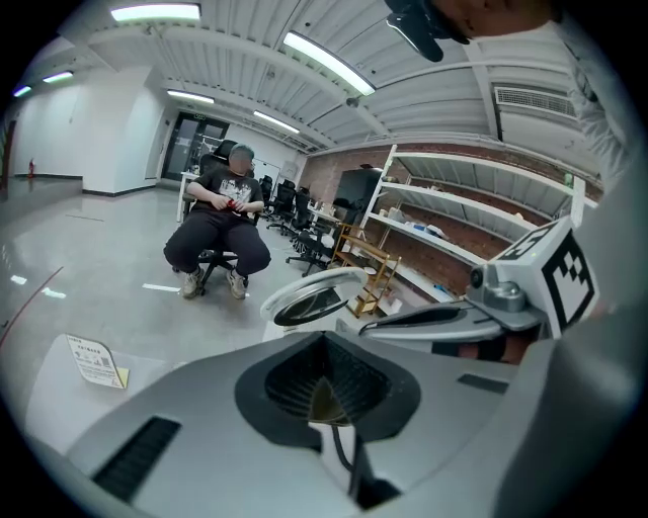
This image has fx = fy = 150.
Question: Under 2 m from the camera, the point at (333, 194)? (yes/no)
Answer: No.

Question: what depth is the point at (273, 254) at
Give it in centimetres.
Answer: 214.3 cm.

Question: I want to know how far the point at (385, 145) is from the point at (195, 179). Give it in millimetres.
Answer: 3109 mm.

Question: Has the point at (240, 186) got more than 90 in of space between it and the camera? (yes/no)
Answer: No.

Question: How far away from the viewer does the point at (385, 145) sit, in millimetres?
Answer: 2434 mm.

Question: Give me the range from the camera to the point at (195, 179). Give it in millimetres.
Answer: 855 mm.

